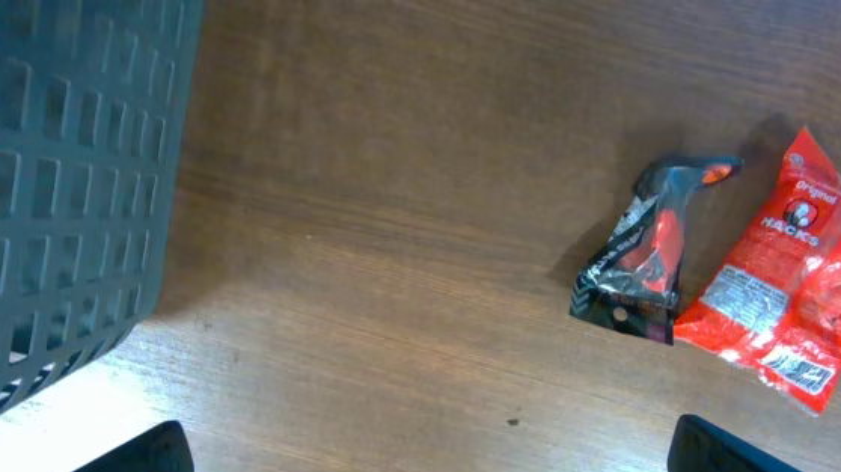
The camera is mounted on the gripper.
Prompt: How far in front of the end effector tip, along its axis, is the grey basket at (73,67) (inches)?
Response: 6.8

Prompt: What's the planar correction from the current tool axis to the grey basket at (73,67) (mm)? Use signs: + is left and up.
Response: +167, +59

